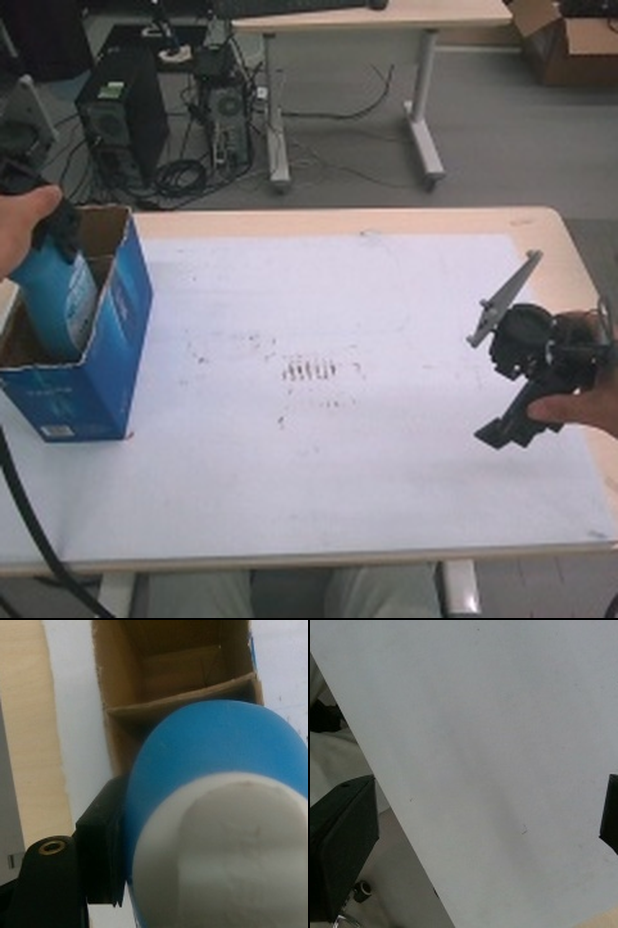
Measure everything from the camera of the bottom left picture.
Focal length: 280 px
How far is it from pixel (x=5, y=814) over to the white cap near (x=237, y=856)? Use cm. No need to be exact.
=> 112
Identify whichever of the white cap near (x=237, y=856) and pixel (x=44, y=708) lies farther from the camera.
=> pixel (x=44, y=708)
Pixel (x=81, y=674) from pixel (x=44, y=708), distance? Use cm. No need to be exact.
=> 7
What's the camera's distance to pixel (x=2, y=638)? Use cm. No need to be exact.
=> 38
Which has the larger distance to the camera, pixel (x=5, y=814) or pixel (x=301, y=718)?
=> pixel (x=5, y=814)
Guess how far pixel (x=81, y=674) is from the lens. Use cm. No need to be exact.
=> 36
